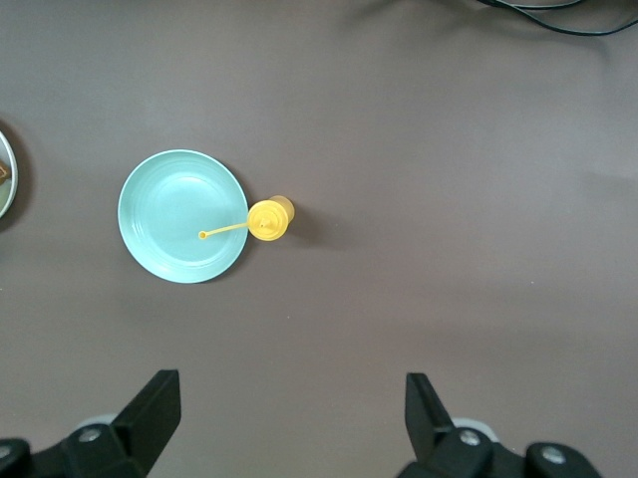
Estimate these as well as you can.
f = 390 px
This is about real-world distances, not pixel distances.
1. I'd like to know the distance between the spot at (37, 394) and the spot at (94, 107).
0.492 meters.
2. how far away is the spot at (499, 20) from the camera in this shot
0.537 meters.
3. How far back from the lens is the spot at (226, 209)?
0.584 meters.
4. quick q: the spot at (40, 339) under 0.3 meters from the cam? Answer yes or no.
No.
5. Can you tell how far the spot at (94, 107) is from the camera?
0.578 meters.
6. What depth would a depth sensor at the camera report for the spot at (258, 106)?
0.567 meters.
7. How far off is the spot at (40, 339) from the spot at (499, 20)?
0.867 meters.
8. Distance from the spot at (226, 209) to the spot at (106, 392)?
0.381 meters.
